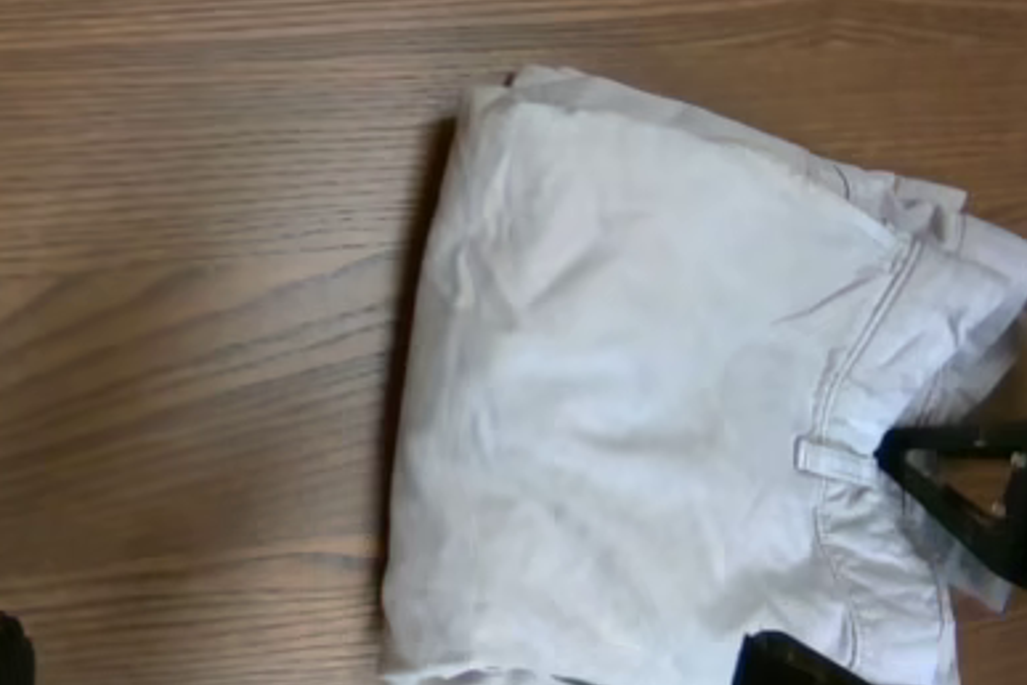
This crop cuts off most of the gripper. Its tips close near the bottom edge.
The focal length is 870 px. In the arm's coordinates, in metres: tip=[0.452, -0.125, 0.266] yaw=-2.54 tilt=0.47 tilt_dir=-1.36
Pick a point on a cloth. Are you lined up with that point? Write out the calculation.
Cloth: pixel (712, 301)
Where the gripper would land: (263, 421)
Gap right in the image ≈ 0.178 m
Gap up in the image ≈ 0.051 m
Image right, in the arm's axes = (cos(yaw), sin(yaw)) = (cos(-2.54), sin(-2.54)) = (-0.824, -0.566)
Image up, in the arm's axes = (-sin(yaw), cos(yaw)) = (0.566, -0.824)
Move = gap right × image right + gap up × image up = 0.178 × (-0.824, -0.566) + 0.051 × (0.566, -0.824) = (-0.118, -0.143) m
New position = tip + move = (0.452, -0.125) + (-0.118, -0.143) = (0.334, -0.268) m
Distance to move = √((-0.118)² + (-0.143)²) = 0.185 m
Lined up (within 0.02 m)? 0.185 ≥ 0.02, so no
